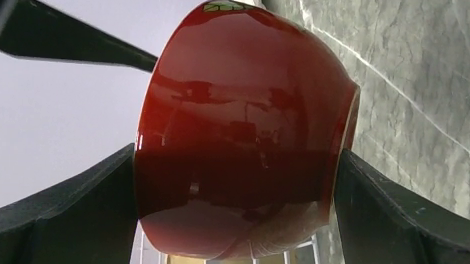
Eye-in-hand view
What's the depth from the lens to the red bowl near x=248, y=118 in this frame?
About 12.7cm.
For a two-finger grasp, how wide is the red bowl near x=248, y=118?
About 6.9cm.
